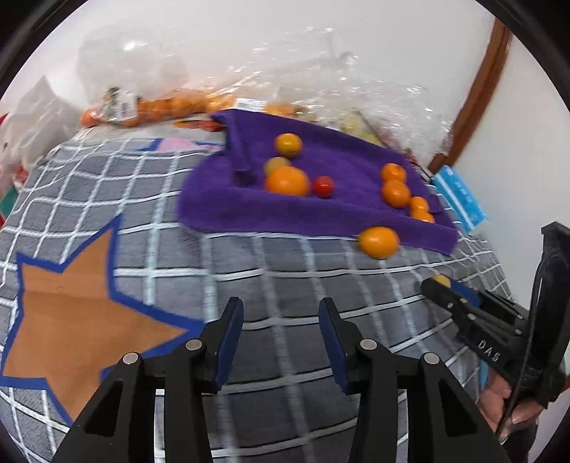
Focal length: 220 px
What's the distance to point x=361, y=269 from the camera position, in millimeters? about 191 millimeters
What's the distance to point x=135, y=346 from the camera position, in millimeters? about 98 millimeters
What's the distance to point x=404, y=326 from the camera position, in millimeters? about 162 millimeters
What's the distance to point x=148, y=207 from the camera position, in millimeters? about 160 millimeters
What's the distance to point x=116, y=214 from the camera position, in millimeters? about 149 millimeters
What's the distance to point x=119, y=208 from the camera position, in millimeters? about 154 millimeters
